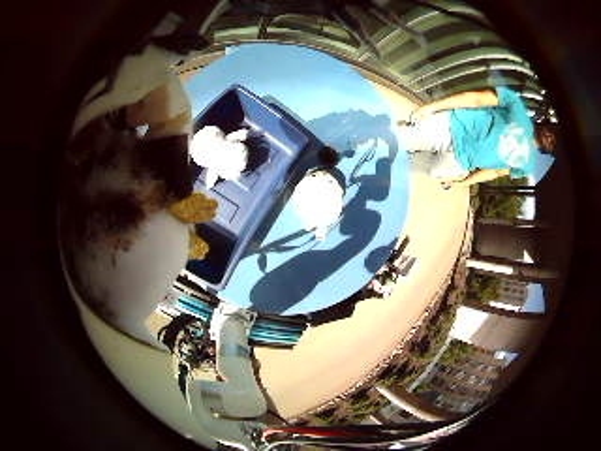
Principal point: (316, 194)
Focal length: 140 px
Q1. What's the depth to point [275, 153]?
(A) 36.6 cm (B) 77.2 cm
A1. A

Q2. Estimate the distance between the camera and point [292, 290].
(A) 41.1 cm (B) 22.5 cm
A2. A

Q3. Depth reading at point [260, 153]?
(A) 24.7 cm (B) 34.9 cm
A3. B

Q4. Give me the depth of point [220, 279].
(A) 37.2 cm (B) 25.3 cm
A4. B

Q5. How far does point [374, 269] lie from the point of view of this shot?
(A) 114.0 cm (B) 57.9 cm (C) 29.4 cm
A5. B

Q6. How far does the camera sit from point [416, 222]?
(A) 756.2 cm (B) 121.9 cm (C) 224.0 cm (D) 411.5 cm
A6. C

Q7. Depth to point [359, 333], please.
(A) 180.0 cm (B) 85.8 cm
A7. A

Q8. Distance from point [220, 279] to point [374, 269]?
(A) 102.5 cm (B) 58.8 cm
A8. B

